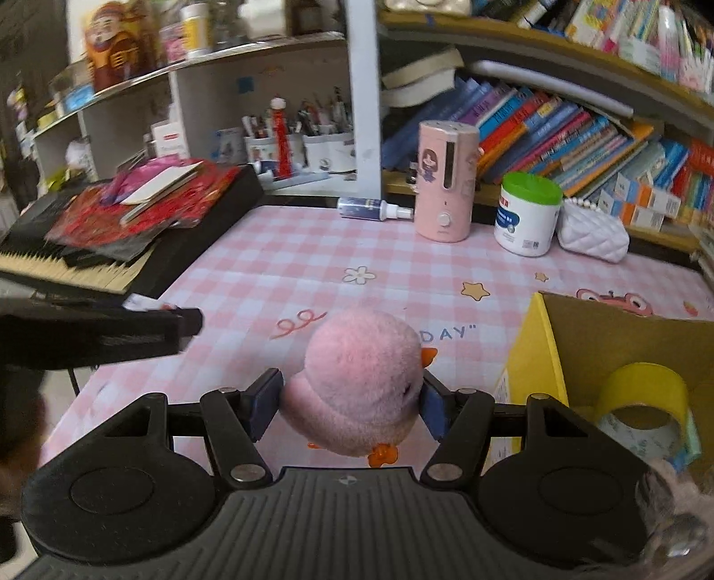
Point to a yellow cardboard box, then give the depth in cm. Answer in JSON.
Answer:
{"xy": [533, 352], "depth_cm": 17.8}

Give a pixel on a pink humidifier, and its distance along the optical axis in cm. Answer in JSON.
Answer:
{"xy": [445, 182], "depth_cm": 41.1}

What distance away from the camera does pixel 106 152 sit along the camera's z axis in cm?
72.8

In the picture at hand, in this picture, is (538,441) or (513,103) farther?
(513,103)

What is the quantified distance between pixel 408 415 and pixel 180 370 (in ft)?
0.862

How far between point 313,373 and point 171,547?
0.090m

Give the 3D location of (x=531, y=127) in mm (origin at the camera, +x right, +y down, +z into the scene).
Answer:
(305, -283, 476)

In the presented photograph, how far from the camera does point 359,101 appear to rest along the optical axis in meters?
0.448

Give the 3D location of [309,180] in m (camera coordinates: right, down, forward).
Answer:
(-0.098, -0.230, 0.674)

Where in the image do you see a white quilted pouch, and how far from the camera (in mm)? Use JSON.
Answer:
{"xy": [593, 231], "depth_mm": 407}

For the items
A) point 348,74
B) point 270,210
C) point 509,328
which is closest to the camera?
point 509,328

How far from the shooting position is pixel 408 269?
417mm

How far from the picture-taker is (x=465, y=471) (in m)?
0.056

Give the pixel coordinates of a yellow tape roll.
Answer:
(645, 402)

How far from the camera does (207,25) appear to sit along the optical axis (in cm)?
46.7

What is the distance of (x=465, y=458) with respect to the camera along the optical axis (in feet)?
0.199

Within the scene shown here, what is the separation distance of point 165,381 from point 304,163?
22.80 inches

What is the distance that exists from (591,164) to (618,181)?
2.58 inches

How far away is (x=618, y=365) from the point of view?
0.670 ft

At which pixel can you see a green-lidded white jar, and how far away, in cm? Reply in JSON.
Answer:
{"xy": [528, 214], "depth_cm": 40.1}

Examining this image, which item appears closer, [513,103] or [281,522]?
[281,522]

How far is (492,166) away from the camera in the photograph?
1.748 feet

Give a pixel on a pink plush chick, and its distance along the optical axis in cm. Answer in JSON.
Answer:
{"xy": [358, 379], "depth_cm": 11.6}
